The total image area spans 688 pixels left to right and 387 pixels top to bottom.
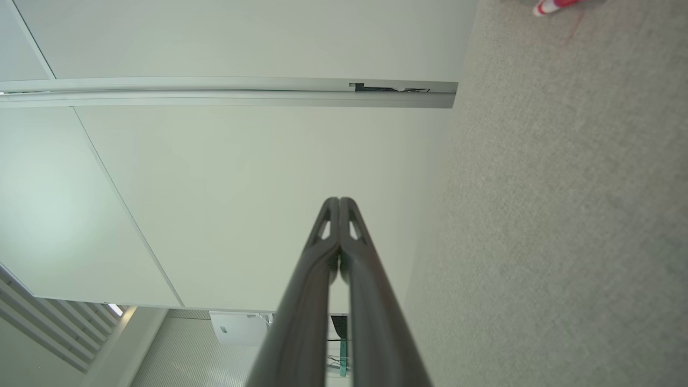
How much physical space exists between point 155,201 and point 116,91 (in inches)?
14.14

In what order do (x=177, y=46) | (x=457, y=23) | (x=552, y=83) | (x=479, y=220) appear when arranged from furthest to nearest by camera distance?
(x=177, y=46) → (x=457, y=23) → (x=479, y=220) → (x=552, y=83)

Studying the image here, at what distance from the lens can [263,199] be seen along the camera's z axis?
0.849 meters

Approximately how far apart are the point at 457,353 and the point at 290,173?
61.4 centimetres

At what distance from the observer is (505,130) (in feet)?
0.729

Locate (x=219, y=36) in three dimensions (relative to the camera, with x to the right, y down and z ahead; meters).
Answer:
(-0.274, -0.343, 0.581)

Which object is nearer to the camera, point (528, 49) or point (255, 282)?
point (528, 49)

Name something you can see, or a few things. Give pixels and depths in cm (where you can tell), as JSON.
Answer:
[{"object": "garment", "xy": [553, 5]}, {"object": "pale wall panel", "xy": [258, 183], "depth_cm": 81.3}]

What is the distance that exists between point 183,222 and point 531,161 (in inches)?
39.81

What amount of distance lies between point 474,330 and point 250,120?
0.658 meters

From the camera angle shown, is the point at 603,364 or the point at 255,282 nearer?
the point at 603,364

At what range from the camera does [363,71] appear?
61.3 cm

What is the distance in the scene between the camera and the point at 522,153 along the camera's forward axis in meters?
0.198

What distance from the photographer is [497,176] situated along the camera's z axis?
0.763 ft

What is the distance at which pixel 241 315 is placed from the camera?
1261 millimetres

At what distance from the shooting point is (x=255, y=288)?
112.6cm

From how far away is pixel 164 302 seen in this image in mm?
1153

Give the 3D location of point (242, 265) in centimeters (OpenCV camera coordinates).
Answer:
(-39.1, 29.8, 103.8)
